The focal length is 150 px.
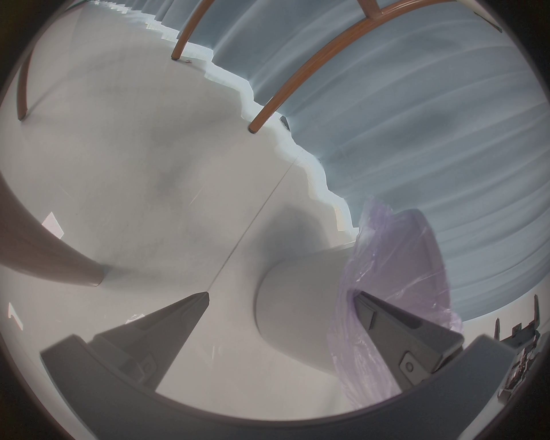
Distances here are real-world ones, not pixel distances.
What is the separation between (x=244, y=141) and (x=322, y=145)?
268mm

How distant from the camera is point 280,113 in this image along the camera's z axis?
1.381 feet

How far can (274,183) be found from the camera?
356 mm

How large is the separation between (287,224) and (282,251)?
0.069 m

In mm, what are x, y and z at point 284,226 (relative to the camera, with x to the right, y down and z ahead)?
(21, 12, 333)

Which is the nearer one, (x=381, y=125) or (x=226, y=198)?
(x=226, y=198)

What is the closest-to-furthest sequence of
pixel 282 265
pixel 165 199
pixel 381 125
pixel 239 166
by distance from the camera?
pixel 165 199 < pixel 282 265 < pixel 239 166 < pixel 381 125

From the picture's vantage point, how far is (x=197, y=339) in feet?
0.483

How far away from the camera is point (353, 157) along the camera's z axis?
40.8 cm

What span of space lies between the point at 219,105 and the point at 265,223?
0.322m

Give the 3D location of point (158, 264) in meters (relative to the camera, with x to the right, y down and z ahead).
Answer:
(-0.144, 0.053, 0.149)

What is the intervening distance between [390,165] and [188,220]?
0.535 metres

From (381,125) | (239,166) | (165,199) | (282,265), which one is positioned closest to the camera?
(165,199)

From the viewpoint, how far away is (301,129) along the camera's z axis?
15.04 inches

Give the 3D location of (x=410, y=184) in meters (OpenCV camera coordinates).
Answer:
(0.484, -0.133, 0.410)

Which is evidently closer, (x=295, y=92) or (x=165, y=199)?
(x=165, y=199)

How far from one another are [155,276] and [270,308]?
15.8cm

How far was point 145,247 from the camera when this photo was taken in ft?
0.472

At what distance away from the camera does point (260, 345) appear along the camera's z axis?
20.1cm

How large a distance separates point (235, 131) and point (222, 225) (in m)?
0.242

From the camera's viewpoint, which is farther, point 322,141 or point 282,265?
point 322,141

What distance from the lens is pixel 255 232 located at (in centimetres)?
27.0

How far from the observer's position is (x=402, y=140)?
0.300m
